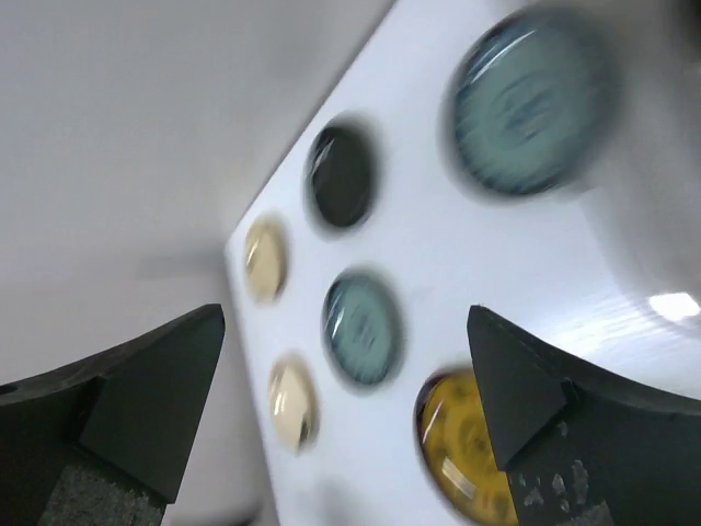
(1) what is distance of the spot at pixel (436, 279) to the camera
(Unit: inches) Tell me briefly.
Solution: Close to 18.1 in.
(2) Let me know the depth of the spot at pixel (69, 202). (Unit: inches) Answer in a sentence.
Solution: The camera is 27.9 in from the spot at pixel (69, 202).
(3) Relative to the camera, is the spot at pixel (78, 278) nearer than the spot at pixel (360, 432)? (yes/no)
Solution: no
(4) Please report the distance between the lens and the spot at pixel (259, 228). (Unit: inches) Tell me briefly.
Solution: Depth: 32.9 in.
